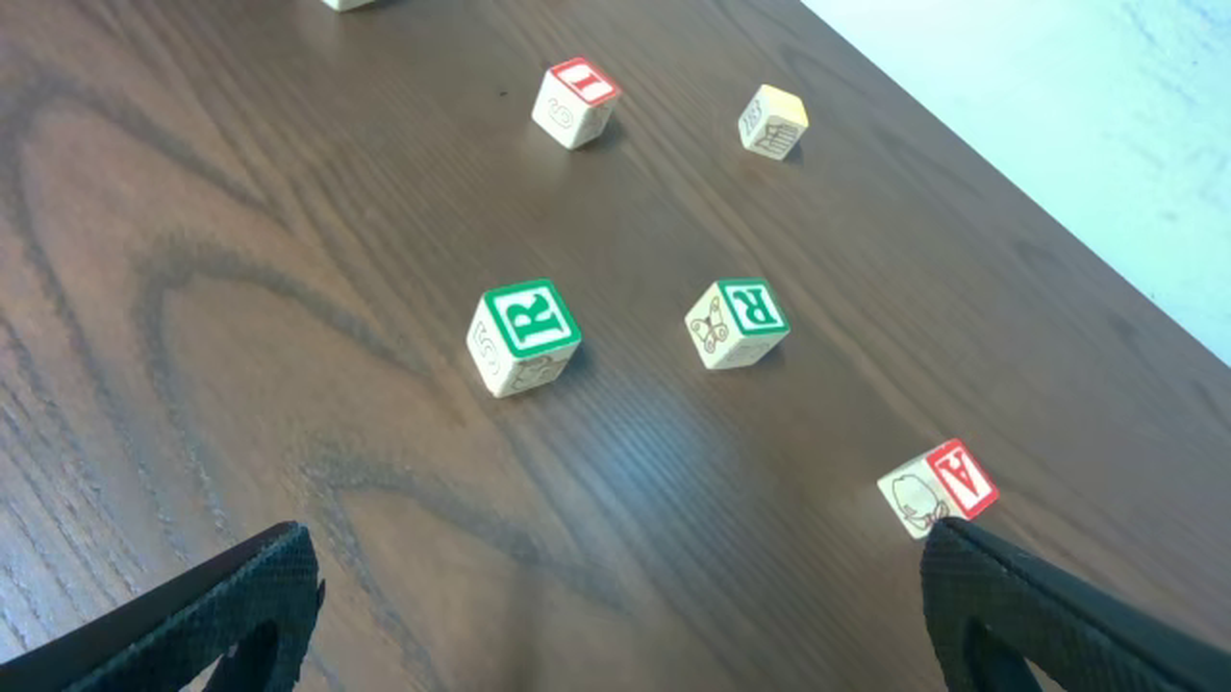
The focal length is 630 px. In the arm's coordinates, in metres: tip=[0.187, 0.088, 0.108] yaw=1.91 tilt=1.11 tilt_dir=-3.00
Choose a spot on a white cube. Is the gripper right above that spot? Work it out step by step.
White cube: pixel (579, 95)
Spot straight below the gripper: (463, 682)
Offset right in the image ≈ 0.012 m
Offset up in the image ≈ 0.256 m
Image right, in the arm's axes = (cos(yaw), sin(yaw)) = (cos(1.91), sin(1.91)) = (-0.333, 0.943)
Image up, in the arm's axes = (-sin(yaw), cos(yaw)) = (-0.943, -0.333)
Move = offset right × image right + offset up × image up = 0.012 × (-0.333, 0.943) + 0.256 × (-0.943, -0.333) = (-0.245, -0.074) m
Target = tip + move = (0.187, 0.088) + (-0.245, -0.074) = (-0.058, 0.014) m
Distance to move = √((-0.245)² + (-0.074)²) = 0.256 m
Lined up (within 0.02 m)? 0.256 ≥ 0.02, so no
